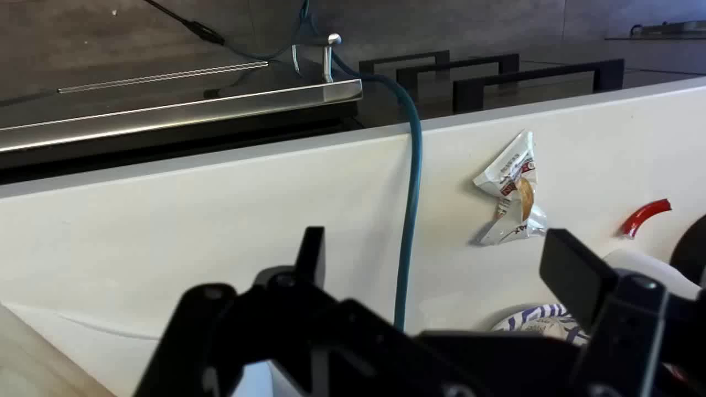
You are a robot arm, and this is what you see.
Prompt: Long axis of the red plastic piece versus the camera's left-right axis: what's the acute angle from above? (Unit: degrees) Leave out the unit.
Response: 38

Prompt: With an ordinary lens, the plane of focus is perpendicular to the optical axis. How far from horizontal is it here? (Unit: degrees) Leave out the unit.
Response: 24

